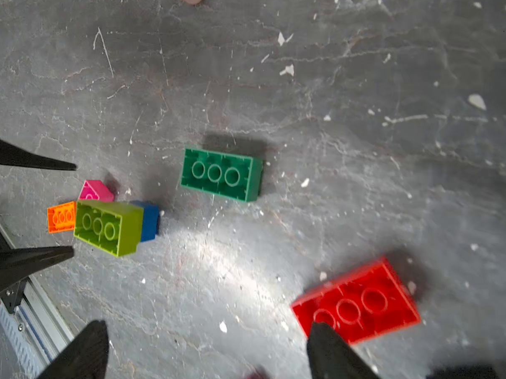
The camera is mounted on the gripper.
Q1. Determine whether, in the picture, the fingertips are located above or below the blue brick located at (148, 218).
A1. below

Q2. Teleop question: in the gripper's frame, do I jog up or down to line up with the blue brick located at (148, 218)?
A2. down

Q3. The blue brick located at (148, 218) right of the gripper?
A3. no

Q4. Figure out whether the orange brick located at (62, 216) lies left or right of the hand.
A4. left

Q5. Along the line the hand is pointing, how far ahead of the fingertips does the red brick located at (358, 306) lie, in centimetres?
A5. 5.9

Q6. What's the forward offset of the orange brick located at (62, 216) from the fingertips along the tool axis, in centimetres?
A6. 24.3

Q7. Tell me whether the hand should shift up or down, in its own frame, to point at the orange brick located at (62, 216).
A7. down

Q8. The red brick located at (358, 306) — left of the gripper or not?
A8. no

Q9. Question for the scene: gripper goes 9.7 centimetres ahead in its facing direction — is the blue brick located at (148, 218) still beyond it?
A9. yes

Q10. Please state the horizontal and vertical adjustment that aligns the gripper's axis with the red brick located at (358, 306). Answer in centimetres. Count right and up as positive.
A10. 8.9, -5.7

